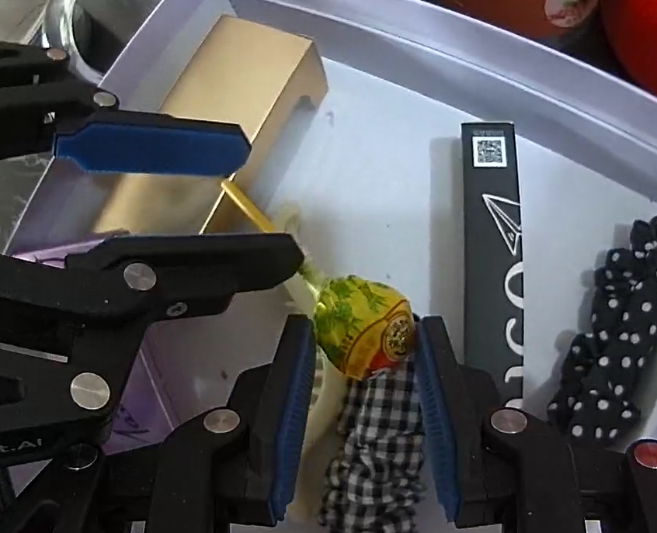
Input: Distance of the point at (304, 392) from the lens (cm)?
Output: 10.1 cm
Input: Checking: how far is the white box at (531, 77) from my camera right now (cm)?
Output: 13.6 cm
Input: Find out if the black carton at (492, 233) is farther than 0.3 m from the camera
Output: no
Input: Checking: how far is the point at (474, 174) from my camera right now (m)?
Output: 0.148 m
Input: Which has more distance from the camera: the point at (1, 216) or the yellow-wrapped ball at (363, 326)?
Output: the point at (1, 216)
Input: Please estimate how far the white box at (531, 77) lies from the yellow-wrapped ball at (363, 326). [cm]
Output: 9.6 cm
